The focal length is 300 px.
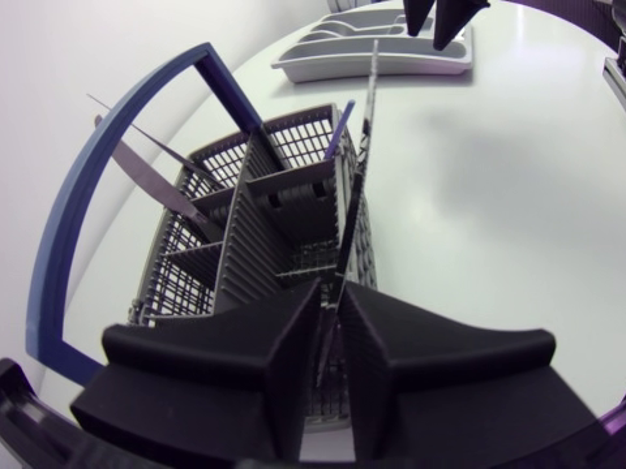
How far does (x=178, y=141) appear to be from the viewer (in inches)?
22.64

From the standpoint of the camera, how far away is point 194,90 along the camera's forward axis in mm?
648

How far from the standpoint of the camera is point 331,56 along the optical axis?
422 millimetres

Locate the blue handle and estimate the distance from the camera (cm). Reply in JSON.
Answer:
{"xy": [77, 192], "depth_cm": 7.6}

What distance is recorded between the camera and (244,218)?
19.9cm

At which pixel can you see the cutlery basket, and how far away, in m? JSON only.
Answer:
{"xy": [251, 223], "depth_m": 0.206}

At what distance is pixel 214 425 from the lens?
3.3 centimetres

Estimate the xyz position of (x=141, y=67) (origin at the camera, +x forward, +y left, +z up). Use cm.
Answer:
(50.0, 39.1, 36.2)

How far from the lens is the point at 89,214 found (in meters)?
0.470

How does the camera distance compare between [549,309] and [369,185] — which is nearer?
[549,309]

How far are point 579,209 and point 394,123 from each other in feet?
0.828

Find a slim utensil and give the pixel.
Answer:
(365, 155)

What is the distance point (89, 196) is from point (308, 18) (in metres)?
1.291

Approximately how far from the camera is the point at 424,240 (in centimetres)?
25.5

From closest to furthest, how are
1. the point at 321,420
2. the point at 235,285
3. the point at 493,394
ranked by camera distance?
the point at 493,394, the point at 321,420, the point at 235,285

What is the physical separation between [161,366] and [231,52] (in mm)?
901

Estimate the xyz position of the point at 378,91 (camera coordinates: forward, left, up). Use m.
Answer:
(0.411, -0.101, 0.220)

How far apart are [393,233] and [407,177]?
0.236ft

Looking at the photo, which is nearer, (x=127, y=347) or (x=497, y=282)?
(x=127, y=347)

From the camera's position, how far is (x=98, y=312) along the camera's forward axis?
0.375 meters
